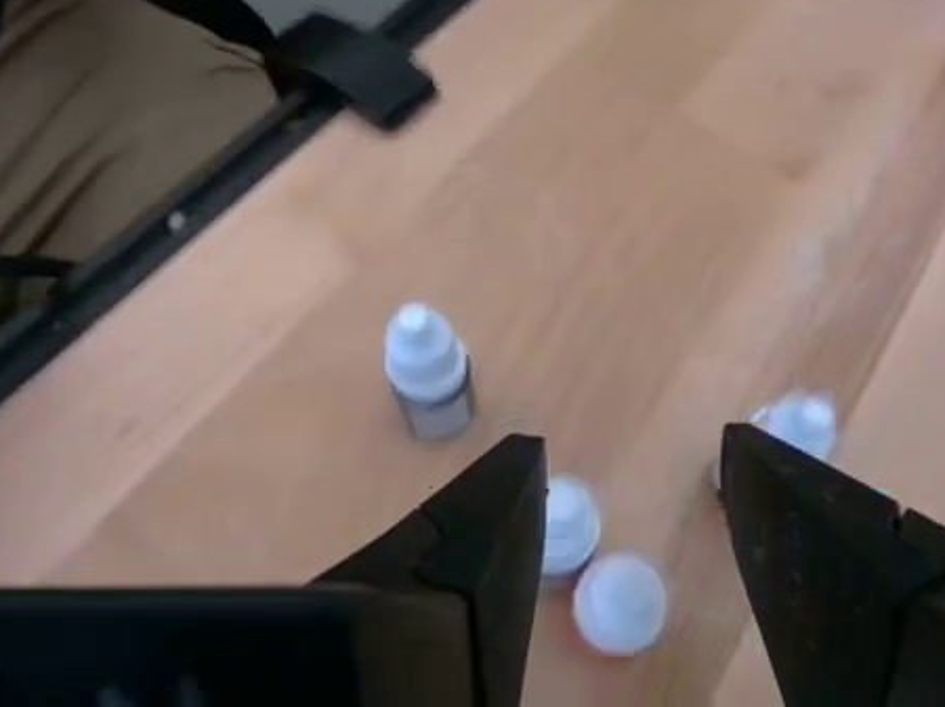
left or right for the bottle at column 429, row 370 left
